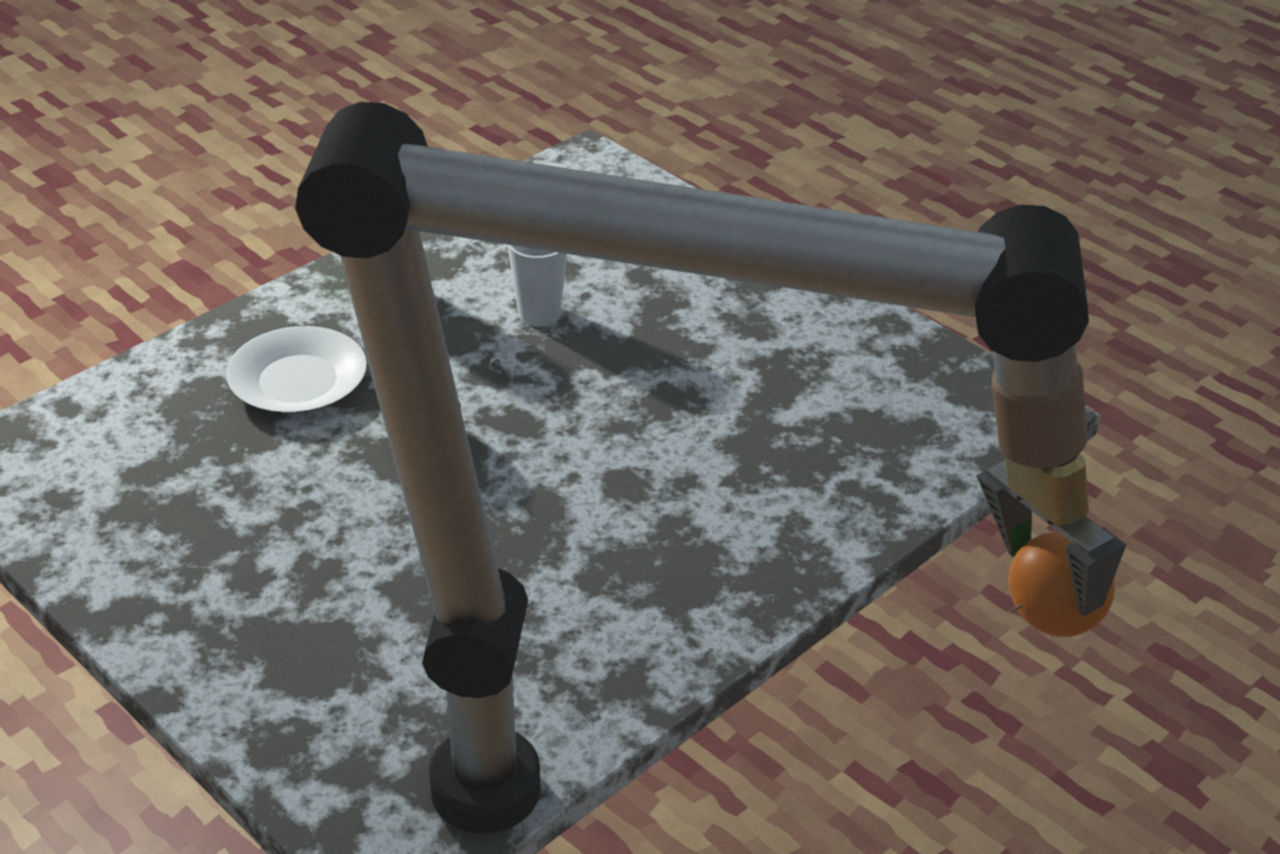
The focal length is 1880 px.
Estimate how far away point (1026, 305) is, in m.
1.142
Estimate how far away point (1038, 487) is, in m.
1.253
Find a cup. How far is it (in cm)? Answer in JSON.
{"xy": [538, 284], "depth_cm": 199.0}
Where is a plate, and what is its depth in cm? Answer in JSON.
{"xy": [296, 368], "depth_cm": 196.5}
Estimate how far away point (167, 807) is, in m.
2.658
